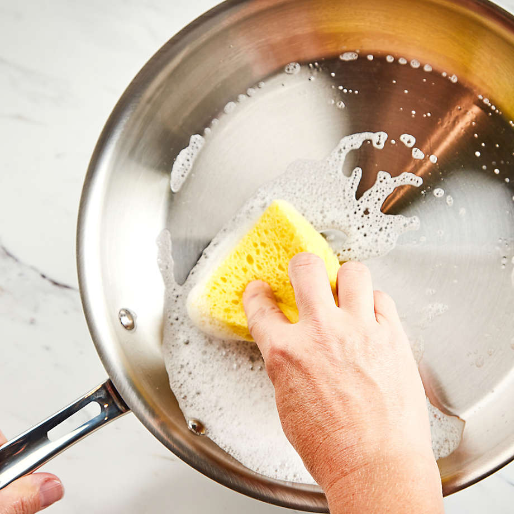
How far do you reckon the yellow sponge near column 260, row 266 is from the spot at pixel column 33, row 292 (inches)? Round it.
6 inches
Estimate depth: the yellow sponge. Use inches. Round it.
15 inches
What's the z-distance of the spot at pixel column 445, row 200 from the camera (inches)? Round it.
17 inches
I'm wondering how far the handle hole near column 74, row 421 is from the spot at pixel column 485, row 139. Use inches. Round it.
12 inches
